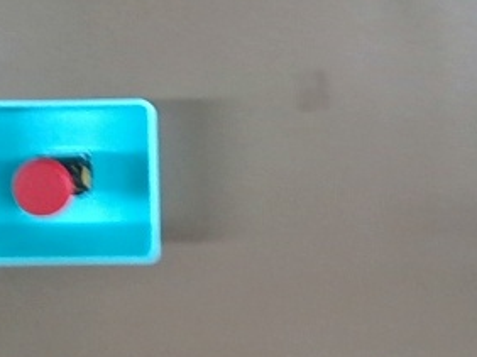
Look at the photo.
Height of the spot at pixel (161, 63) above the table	0 centimetres
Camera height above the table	50 centimetres
